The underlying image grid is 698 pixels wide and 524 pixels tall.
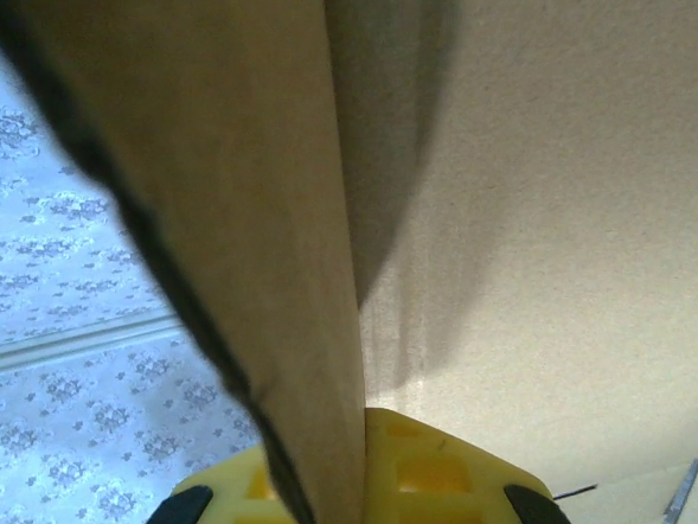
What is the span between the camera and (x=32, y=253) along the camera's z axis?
480mm

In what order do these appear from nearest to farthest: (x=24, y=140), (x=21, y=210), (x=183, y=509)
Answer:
(x=183, y=509) → (x=24, y=140) → (x=21, y=210)

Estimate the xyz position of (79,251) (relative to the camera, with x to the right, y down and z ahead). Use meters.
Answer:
(-0.292, -0.011, 0.501)

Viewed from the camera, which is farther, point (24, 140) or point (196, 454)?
point (196, 454)

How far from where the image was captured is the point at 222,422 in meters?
0.677

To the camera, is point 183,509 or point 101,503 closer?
point 183,509

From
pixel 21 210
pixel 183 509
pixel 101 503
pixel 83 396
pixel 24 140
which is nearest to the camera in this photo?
pixel 183 509

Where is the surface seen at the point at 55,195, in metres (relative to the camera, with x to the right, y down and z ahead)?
(-0.259, -0.059, 0.405)

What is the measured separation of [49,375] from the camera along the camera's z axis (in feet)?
2.280

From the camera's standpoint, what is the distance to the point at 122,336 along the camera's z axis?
0.710 meters

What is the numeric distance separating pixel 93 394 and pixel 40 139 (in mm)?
473

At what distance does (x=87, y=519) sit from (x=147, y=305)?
0.975ft

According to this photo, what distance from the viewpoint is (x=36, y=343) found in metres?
0.688

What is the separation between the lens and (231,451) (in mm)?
663

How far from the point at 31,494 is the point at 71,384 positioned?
0.490 feet

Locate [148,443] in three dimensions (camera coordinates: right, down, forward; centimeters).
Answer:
(-28.8, 26.2, 66.4)

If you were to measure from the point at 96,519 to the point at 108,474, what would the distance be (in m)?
0.056

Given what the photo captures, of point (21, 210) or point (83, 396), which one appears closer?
point (21, 210)

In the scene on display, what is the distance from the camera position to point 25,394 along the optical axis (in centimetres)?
68.4

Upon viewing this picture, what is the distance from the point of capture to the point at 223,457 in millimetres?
659

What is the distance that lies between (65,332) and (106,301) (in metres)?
0.118

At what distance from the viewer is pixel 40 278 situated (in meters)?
0.530

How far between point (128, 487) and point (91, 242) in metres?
0.369
